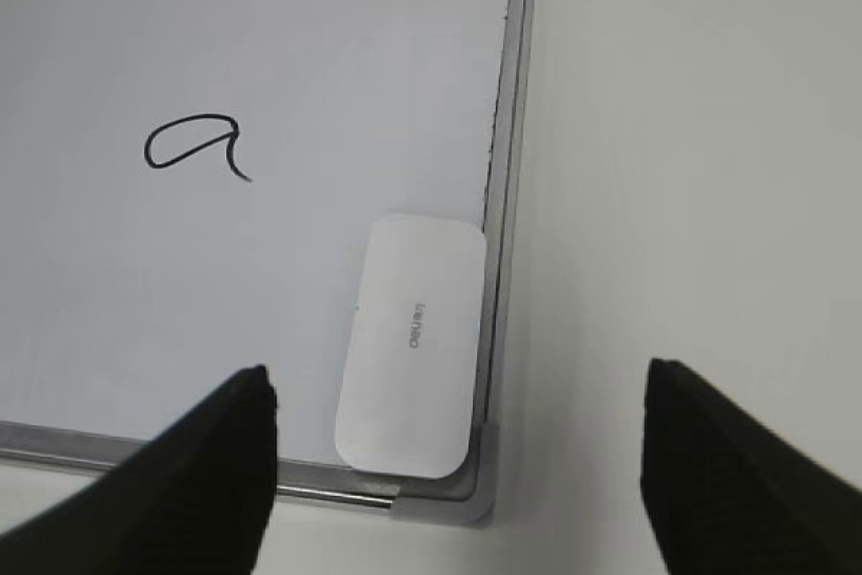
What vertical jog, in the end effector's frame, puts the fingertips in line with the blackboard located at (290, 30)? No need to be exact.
Up 2 cm

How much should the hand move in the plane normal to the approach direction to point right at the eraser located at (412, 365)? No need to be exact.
Left 2 cm, then down 11 cm

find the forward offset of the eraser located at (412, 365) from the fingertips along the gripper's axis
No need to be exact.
18 cm

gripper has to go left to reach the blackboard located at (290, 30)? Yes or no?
Yes

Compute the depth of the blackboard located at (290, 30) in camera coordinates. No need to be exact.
45 cm

